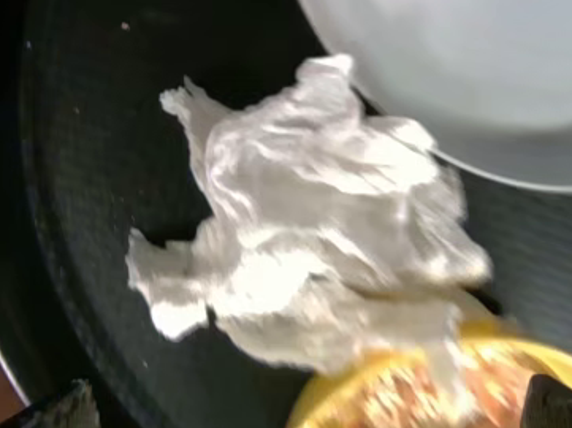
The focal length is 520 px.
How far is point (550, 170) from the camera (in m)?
0.17
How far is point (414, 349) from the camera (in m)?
0.14
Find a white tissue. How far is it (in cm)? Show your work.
Location: (322, 262)
Edges: (285, 364), (351, 63)
Size in pixels = sqrt((351 - 285)**2 + (364 - 63)**2) = 308 px
Physical size ~ 8.4 cm
Distance from the camera = focal length * physical size / size in pixels = 520 * 8.4 / 308 = 14.2 cm
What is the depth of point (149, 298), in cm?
13.8
